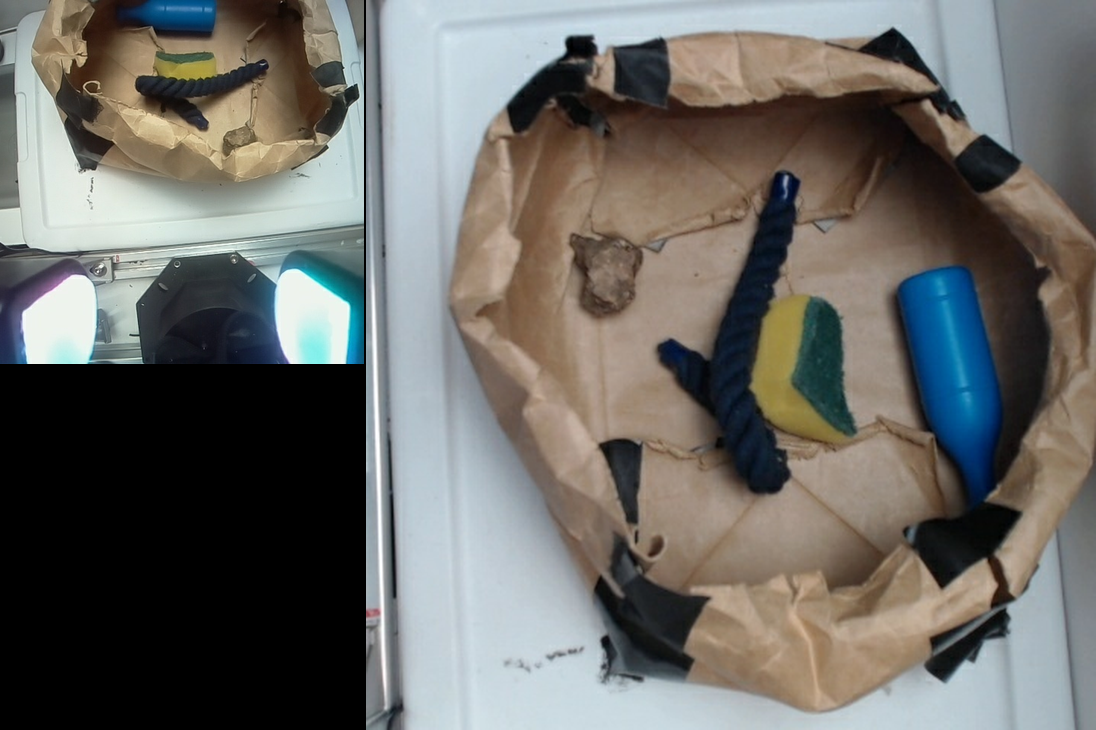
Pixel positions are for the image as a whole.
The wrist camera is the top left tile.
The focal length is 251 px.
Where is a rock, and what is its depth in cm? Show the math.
Location: (239, 138)
Edges: (223, 145), (253, 130)
Size in the image = sqrt((253 - 223)^2 + (145 - 130)^2) = 34 px
Real size ≈ 3.5 cm
Distance = focal length * real size / size in the image = 251 * 3.5 / 34 = 25.8 cm
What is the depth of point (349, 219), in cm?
28.1
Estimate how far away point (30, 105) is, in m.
0.296
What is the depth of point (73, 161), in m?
0.291
